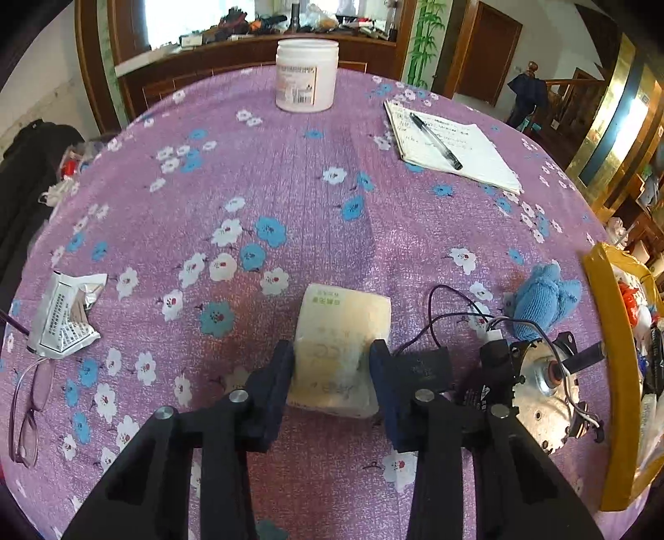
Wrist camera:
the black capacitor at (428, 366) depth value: 11.9 cm.
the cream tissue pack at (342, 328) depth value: 12.4 cm.
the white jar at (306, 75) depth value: 24.9 cm.
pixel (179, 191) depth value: 20.0 cm.
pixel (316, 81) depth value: 25.9 cm.
